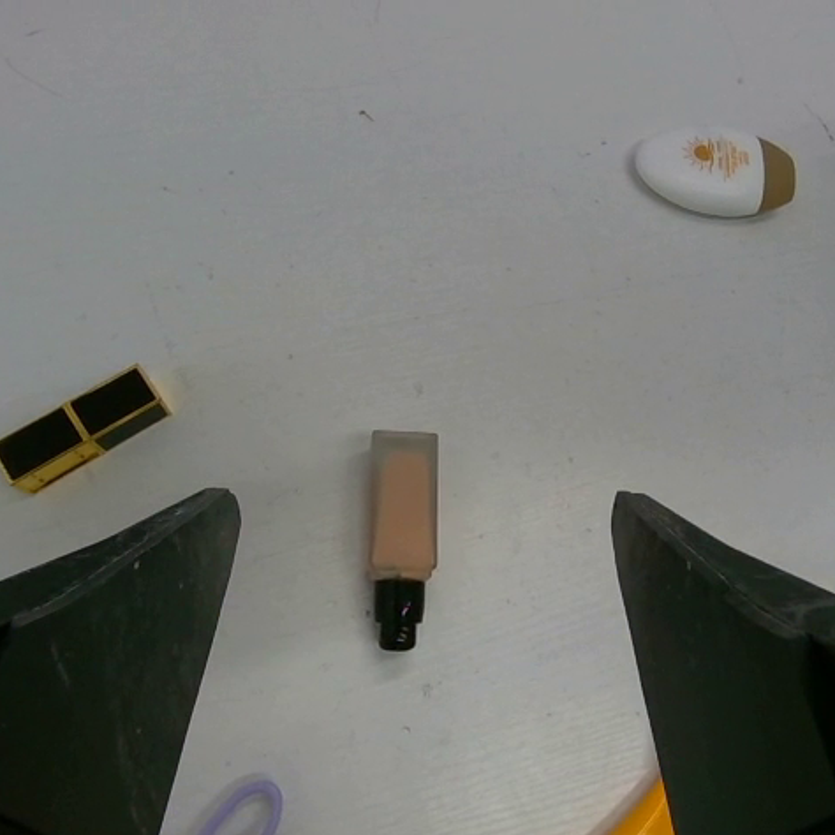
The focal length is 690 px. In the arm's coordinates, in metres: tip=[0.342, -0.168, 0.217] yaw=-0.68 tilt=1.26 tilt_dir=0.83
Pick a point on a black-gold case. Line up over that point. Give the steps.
Black-gold case: at (81, 428)
Spot straight below the gripper: (364, 609)
Gap right in the image ≈ -0.135 m
Gap up in the image ≈ 0.075 m
Image right, in the arm's axes = (cos(yaw), sin(yaw)) = (cos(-0.68), sin(-0.68)) = (0.778, -0.629)
Image up, in the arm's axes = (-sin(yaw), cos(yaw)) = (0.629, 0.778)
Move = gap right · image right + gap up · image up = -0.135 · (0.778, -0.629) + 0.075 · (0.629, 0.778) = (-0.058, 0.143) m
Target = tip + move = (0.342, -0.168) + (-0.058, 0.143) = (0.284, -0.025) m
Distance to move = √((-0.058)² + 0.143²) = 0.154 m
Lined up before moving (within 0.02 m)? 0.154 ≥ 0.02, so no
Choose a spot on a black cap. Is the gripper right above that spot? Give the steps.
Black cap: at (400, 610)
Spot straight below the gripper: (364, 609)
Gap right in the image ≈ 0.015 m
Gap up in the image ≈ -0.002 m
Image right, in the arm's axes = (cos(yaw), sin(yaw)) = (cos(-0.68), sin(-0.68)) = (0.778, -0.629)
Image up, in the arm's axes = (-sin(yaw), cos(yaw)) = (0.629, 0.778)
Move = gap right · image right + gap up · image up = 0.015 · (0.778, -0.629) + (-0.002) · (0.629, 0.778) = (0.010, -0.011) m
Target = tip + move = (0.342, -0.168) + (0.010, -0.011) = (0.352, -0.179) m
Distance to move = √(0.010² + (-0.011)²) = 0.015 m
Lined up (within 0.02 m)? 0.015 < 0.02, so yes
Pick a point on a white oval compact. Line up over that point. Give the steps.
White oval compact: at (716, 173)
Spot straight below the gripper: (364, 609)
Gap right in the image ≈ 0.198 m
Gap up in the image ≈ 0.258 m
Image right, in the arm's axes = (cos(yaw), sin(yaw)) = (cos(-0.68), sin(-0.68)) = (0.778, -0.629)
Image up, in the arm's axes = (-sin(yaw), cos(yaw)) = (0.629, 0.778)
Move = gap right · image right + gap up · image up = 0.198 · (0.778, -0.629) + 0.258 · (0.629, 0.778) = (0.316, 0.076) m
Target = tip + move = (0.342, -0.168) + (0.316, 0.076) = (0.658, -0.092) m
Distance to move = √(0.316² + 0.076²) = 0.325 m
Lined up before moving (within 0.02 m)? 0.325 ≥ 0.02, so no
